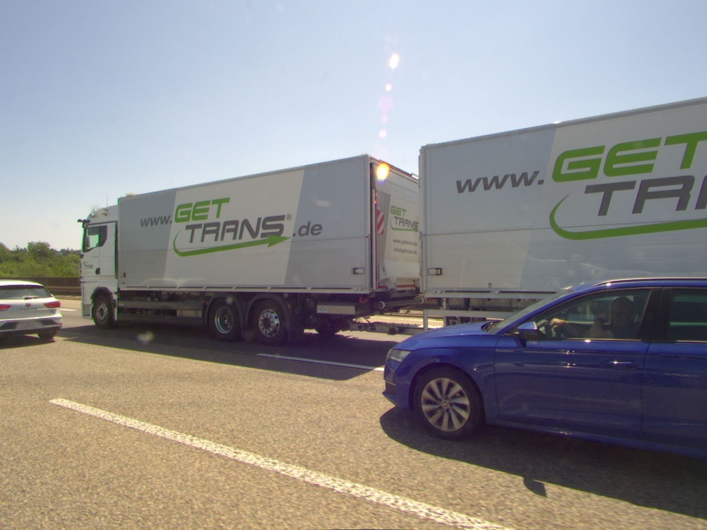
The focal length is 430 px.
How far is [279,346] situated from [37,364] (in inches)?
167

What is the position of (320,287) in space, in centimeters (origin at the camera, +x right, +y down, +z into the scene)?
(-66, 43, 855)

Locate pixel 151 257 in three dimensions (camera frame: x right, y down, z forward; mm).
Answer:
(-5305, -189, 11494)

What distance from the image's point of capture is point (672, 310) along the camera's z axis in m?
3.20

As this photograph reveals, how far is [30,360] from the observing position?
793 cm

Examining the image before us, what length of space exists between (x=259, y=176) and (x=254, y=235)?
48.2 inches

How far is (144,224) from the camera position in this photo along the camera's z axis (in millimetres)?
11630

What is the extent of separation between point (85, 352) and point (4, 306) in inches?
98.8

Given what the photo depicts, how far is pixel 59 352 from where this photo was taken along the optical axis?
8783 mm

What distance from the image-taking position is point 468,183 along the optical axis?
7004 mm

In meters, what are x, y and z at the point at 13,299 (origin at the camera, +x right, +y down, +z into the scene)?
(-7.47, 0.73, 9.67)

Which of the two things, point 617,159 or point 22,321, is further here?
point 22,321

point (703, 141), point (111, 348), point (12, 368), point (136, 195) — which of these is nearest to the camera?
point (703, 141)

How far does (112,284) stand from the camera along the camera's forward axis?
1258cm

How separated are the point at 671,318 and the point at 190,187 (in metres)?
10.1

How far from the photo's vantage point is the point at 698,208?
17.7 feet

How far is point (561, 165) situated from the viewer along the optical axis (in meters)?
6.19

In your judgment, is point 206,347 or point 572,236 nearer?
point 572,236

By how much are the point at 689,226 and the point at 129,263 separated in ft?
40.7

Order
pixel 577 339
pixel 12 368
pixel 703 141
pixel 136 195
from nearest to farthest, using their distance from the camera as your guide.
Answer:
1. pixel 577 339
2. pixel 703 141
3. pixel 12 368
4. pixel 136 195

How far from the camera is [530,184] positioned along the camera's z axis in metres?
6.49

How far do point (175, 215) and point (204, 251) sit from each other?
143cm

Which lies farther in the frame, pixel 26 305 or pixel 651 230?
pixel 26 305
